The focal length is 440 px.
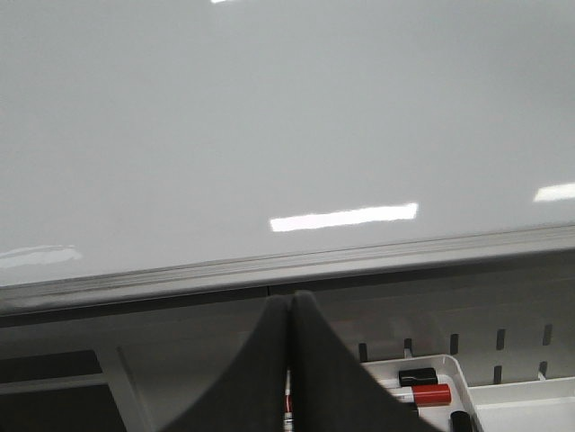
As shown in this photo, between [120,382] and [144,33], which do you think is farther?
[120,382]

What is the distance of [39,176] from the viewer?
0.331 m

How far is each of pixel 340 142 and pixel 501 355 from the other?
0.245 meters

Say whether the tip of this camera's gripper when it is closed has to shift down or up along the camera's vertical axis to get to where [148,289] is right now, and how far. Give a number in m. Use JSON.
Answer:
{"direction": "down", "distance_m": 0.027}

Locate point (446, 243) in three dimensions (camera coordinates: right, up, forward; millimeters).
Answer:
(107, -26, 306)

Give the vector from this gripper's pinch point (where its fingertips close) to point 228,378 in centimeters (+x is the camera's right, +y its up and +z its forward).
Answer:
(-1.1, 0.2, -4.1)

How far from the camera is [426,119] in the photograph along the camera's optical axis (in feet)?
1.031

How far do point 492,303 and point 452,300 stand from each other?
1.38 inches

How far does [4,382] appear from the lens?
0.408 meters

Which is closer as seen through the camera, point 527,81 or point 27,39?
point 527,81

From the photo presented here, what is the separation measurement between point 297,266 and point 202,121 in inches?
5.03

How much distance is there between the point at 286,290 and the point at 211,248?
6.2cm

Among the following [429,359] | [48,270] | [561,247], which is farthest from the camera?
[429,359]

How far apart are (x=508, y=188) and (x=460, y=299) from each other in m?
0.104

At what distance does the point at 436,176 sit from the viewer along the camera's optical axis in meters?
0.310

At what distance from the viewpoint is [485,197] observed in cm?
30.7

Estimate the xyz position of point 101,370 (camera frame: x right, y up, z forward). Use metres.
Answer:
(-0.169, -0.146, 0.395)

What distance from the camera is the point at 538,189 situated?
0.305 m

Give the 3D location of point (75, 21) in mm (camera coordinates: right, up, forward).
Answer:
(-165, 141, 339)

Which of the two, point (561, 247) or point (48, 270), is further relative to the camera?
point (48, 270)

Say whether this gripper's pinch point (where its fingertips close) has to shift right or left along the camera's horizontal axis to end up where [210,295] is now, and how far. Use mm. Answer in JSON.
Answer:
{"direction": "left", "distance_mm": 59}

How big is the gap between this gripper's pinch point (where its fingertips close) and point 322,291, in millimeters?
208

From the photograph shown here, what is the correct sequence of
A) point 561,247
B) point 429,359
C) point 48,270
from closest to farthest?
point 561,247 < point 48,270 < point 429,359

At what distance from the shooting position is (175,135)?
1.070 feet

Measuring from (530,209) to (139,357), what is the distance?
1.096ft

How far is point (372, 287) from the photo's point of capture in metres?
0.321

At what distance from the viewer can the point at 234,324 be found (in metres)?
0.364
